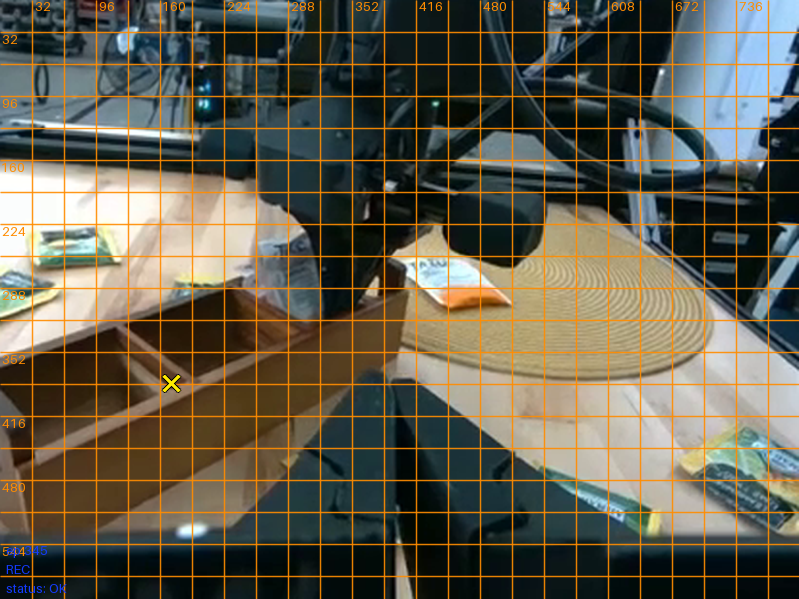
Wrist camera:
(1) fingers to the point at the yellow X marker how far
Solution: Approx. 8.4in.
